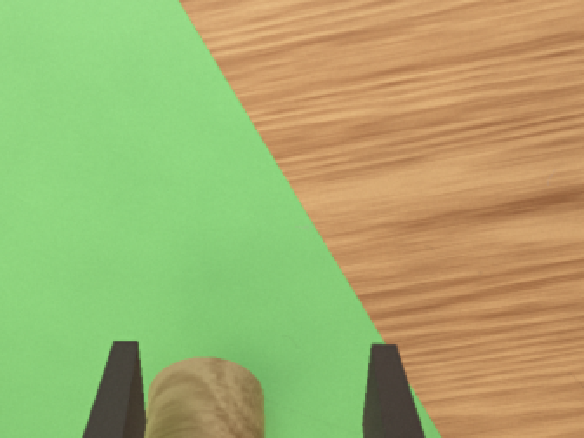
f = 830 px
**Sideways distance, fingertips to the spot at (197, 19)? (in millimetres) A rough figure will do.**
Left: 10 millimeters

**By how much should the gripper move forward to bring its tips level with the spot at (197, 19)? (in millimetres) A rough figure will do.**
27 millimeters

